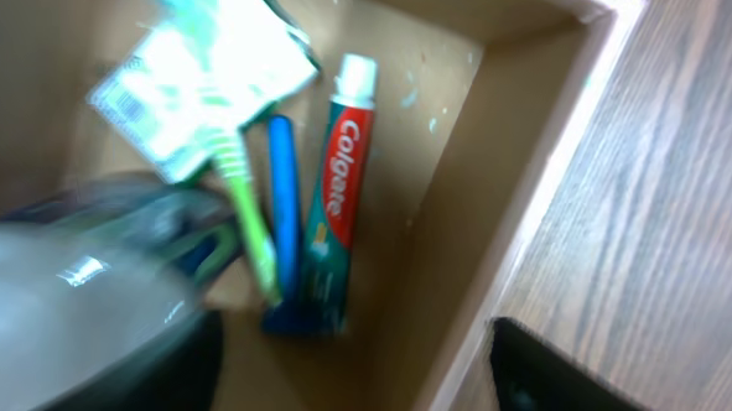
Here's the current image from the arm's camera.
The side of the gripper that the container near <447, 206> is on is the right.
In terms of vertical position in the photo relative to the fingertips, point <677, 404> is further down.
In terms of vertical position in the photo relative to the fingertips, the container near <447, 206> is further up.
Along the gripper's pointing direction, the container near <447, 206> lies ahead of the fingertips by 9 cm.
